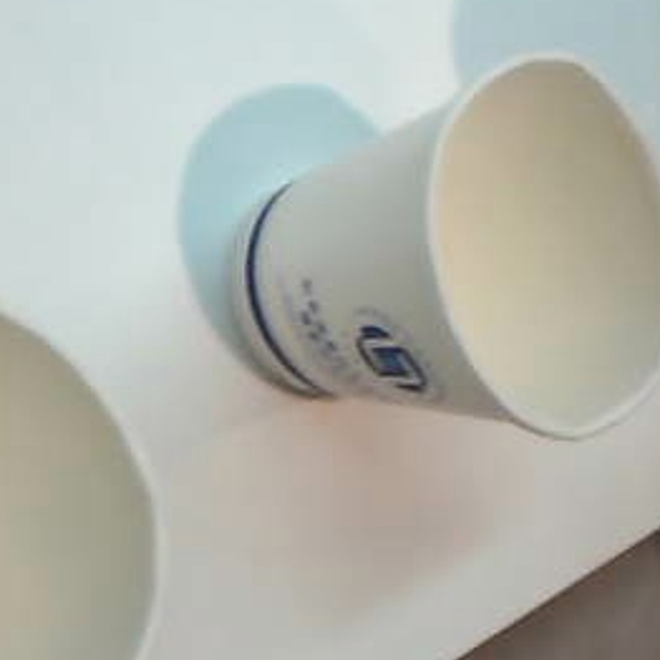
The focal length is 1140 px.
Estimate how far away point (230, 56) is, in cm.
27.3
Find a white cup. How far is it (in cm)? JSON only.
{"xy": [477, 265], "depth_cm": 26.9}
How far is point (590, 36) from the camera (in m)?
0.359
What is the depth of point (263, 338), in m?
0.266
